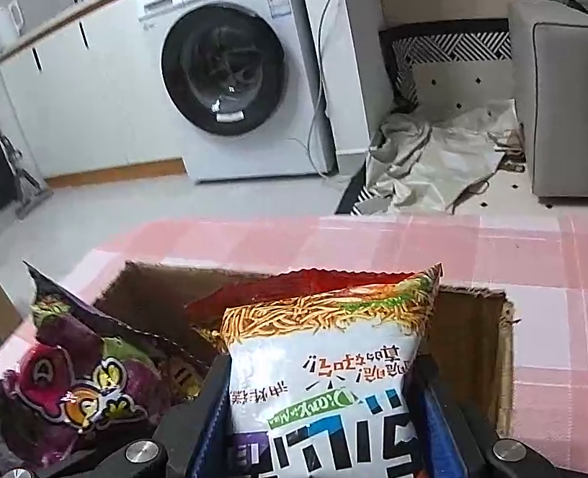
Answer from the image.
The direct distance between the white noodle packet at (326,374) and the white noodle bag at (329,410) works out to 1 cm.
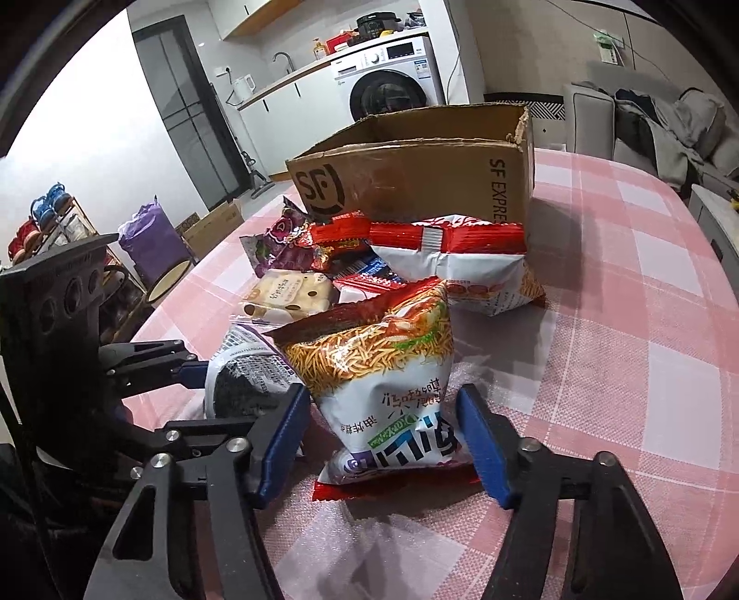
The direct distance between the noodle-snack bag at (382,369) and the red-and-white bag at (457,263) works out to 7 cm.
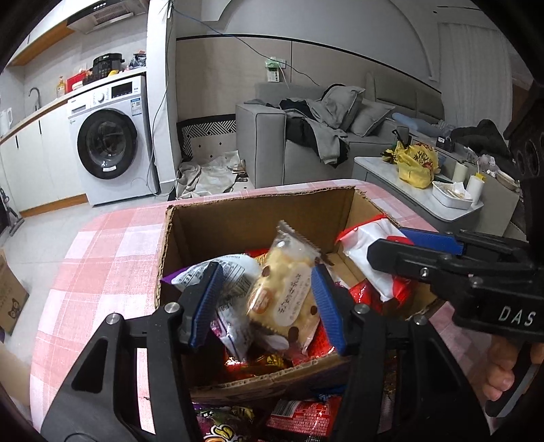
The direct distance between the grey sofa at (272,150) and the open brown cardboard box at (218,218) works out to 122 cm.
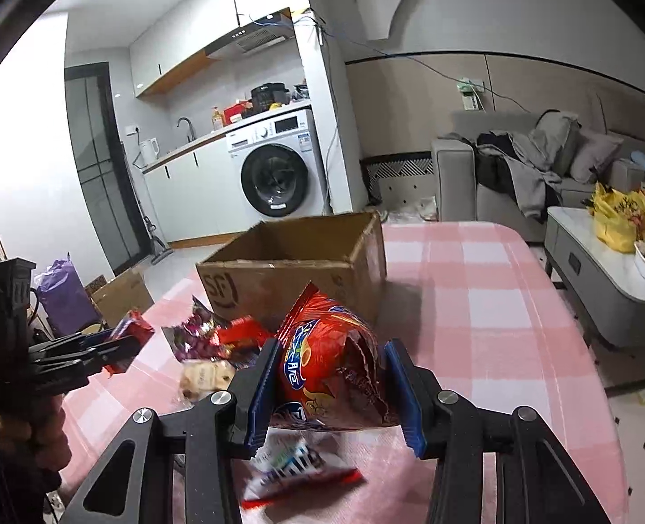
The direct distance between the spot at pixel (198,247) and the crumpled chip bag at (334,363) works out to 321 cm.
